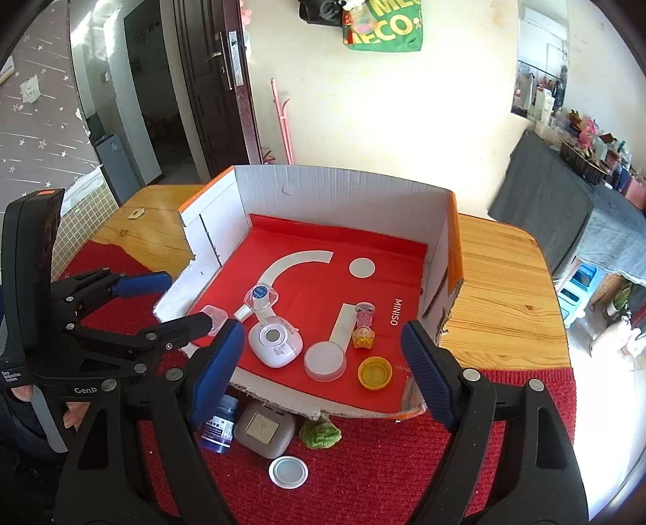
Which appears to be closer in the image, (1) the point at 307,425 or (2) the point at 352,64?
(1) the point at 307,425

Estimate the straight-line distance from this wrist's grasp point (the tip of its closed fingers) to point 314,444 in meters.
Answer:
0.11

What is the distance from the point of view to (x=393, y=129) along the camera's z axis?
1.03 m

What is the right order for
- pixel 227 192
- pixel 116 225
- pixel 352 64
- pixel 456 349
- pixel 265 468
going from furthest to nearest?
1. pixel 352 64
2. pixel 116 225
3. pixel 227 192
4. pixel 456 349
5. pixel 265 468

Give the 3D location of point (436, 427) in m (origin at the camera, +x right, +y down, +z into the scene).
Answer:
(0.110, 0.153, 0.176)

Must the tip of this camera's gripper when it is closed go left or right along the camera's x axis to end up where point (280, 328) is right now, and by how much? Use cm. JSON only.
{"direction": "left", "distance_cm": 3.8}

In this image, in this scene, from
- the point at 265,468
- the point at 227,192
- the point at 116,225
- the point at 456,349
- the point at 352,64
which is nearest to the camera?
the point at 265,468

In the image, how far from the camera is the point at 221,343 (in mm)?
90

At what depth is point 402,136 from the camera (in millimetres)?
1043

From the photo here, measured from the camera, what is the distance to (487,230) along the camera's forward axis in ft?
1.13

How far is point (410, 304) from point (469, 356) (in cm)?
9.2

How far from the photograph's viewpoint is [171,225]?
1.388 ft

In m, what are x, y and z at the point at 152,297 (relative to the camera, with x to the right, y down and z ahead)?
(-0.238, 0.049, 0.301)

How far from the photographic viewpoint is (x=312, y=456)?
16.9 cm

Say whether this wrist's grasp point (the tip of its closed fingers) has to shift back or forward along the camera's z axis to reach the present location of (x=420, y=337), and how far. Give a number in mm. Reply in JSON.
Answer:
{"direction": "back", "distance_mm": 34}

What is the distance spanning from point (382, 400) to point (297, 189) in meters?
0.26

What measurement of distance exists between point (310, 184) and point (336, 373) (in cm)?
21.6

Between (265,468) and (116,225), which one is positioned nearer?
(265,468)

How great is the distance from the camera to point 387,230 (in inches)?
12.11

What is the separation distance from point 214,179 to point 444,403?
32.4cm

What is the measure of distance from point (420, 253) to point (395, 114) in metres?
0.97

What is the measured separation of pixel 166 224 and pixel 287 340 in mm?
367

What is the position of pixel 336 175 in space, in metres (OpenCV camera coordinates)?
(0.021, -0.102, 0.278)

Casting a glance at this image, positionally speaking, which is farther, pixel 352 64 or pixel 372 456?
pixel 352 64

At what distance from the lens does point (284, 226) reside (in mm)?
348

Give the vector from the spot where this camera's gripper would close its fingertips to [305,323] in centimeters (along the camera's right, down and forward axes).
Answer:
(-1.5, 2.8, 13.2)

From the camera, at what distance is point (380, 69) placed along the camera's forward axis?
82.6 cm
